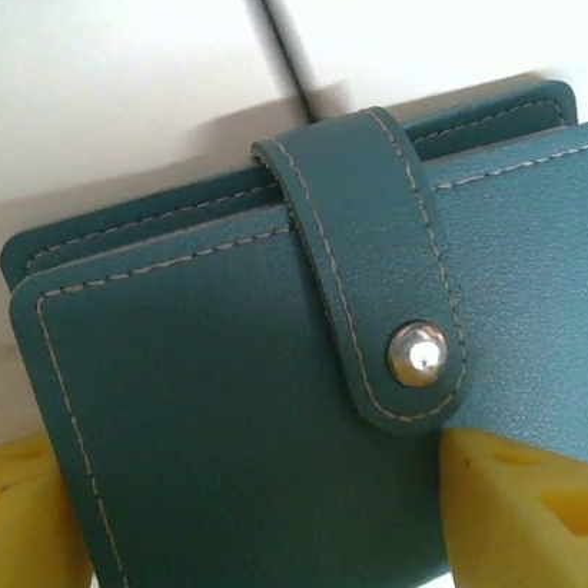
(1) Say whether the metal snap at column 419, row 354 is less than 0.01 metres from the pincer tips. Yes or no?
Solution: no
